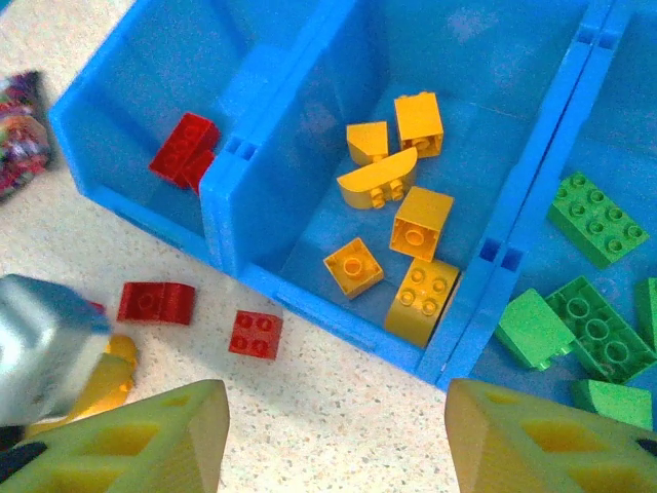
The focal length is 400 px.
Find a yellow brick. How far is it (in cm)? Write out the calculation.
Location: (352, 266)
Opposite edges: (341, 249), (367, 288)
Span in the image = sqrt((367 - 341)^2 + (288 - 249)^2) = 47 px
Actual span ≈ 3.4 cm
Distance = focal length * actual span / span in the image = 400 * 3.4 / 47 = 28.9 cm
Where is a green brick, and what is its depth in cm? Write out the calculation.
Location: (601, 230)
Opposite edges: (572, 242), (612, 202)
Span in the image = sqrt((612 - 572)^2 + (242 - 202)^2) = 57 px
Actual span ≈ 3.6 cm
Distance = focal length * actual span / span in the image = 400 * 3.6 / 57 = 25.3 cm
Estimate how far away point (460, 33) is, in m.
0.28
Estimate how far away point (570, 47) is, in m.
0.21
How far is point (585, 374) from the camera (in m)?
0.26
